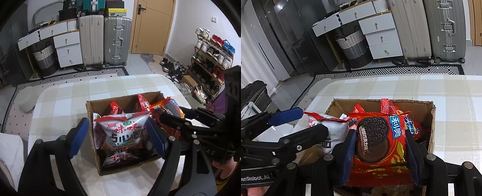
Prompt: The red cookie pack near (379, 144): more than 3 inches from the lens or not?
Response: yep

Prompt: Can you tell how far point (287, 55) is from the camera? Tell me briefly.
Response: About 92.8 inches from the camera.

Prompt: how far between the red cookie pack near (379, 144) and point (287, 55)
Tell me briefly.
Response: 115.6 inches or so.

